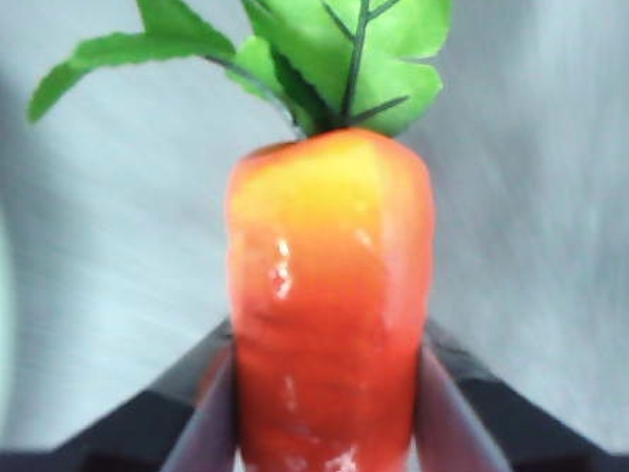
the spot at column 382, row 14 depth (inches): 4.6
distance camera to the carrot at column 331, row 338 (inches): 4.1
the spot at column 95, row 99 compared to the spot at column 321, row 370, nearer: spot at column 321, row 370
the spot at column 386, row 150 depth (inches): 4.2
viewer distance to the spot at column 358, row 461 (inches): 4.3
estimated depth of the spot at column 499, row 394 (inches): 3.9
camera depth of the spot at column 287, row 235 (inches): 4.1
